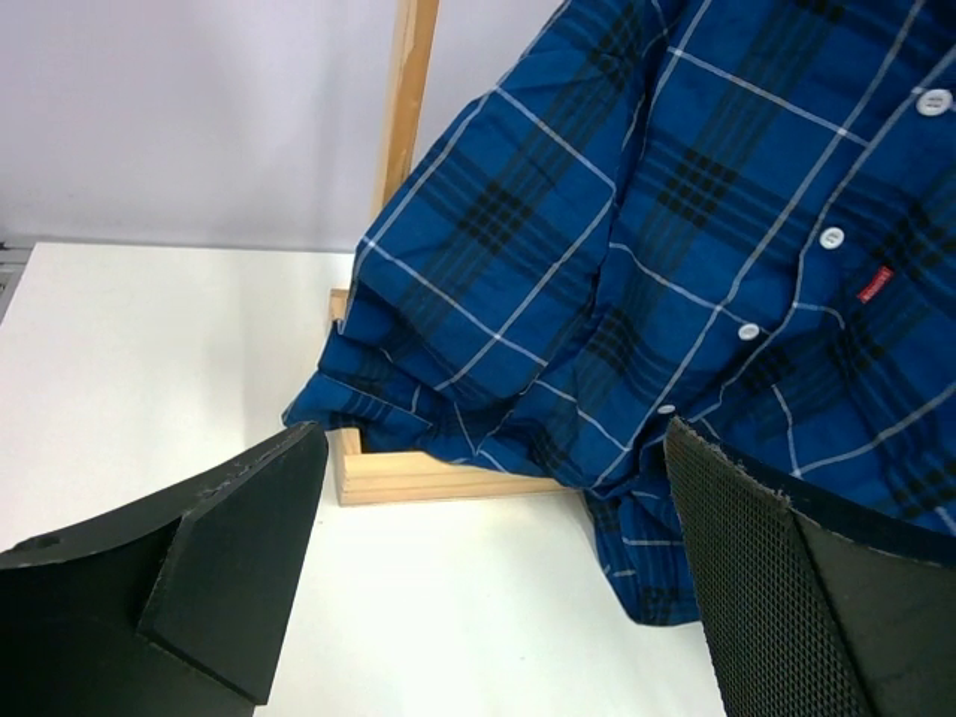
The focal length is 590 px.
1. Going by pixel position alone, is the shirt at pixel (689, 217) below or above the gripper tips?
The shirt at pixel (689, 217) appears above the gripper tips in the image.
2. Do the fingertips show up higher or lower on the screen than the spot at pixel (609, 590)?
The fingertips are higher in the photo.
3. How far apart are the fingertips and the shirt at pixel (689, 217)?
The shirt lies roughly 26.1 centimetres from the fingertips.
